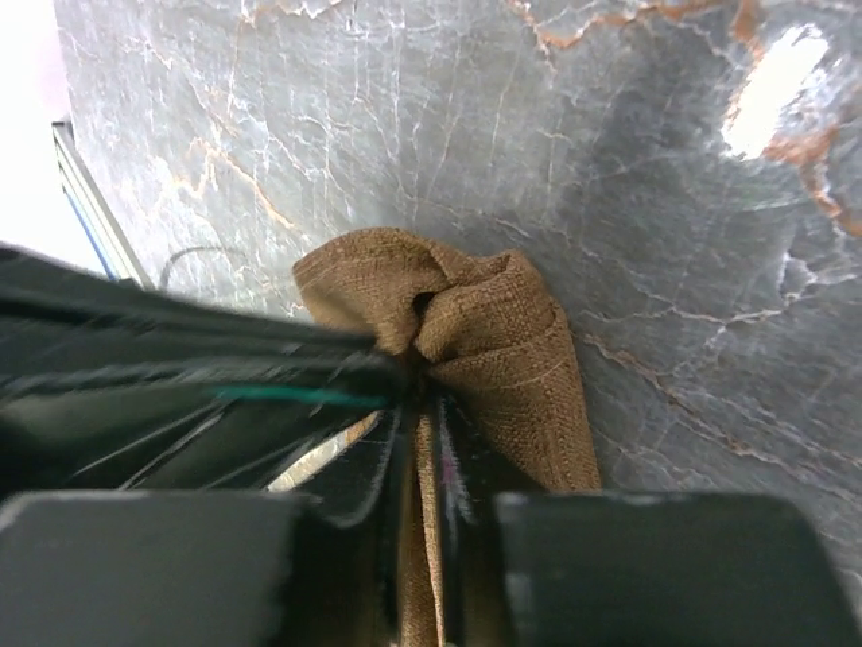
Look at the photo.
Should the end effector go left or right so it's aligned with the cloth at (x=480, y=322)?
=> right
